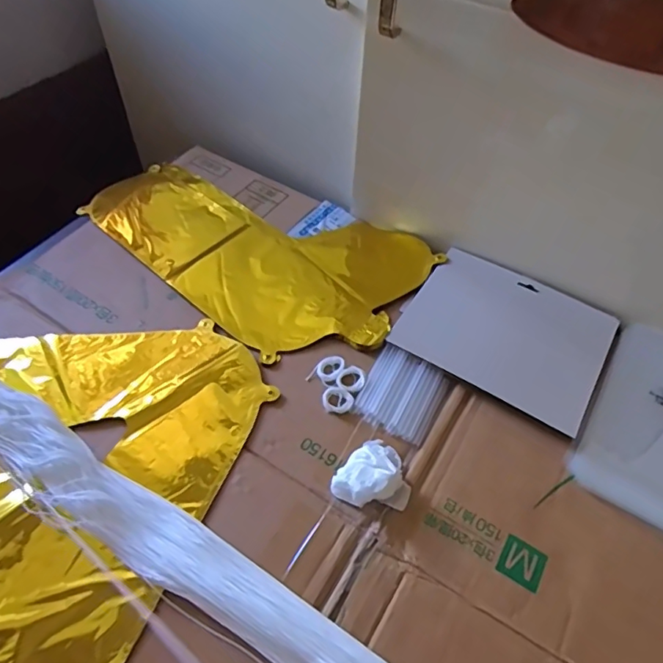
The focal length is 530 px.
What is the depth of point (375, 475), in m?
0.430
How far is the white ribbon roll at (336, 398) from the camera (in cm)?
49.9
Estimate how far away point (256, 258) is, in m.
0.618
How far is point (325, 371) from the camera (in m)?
0.512
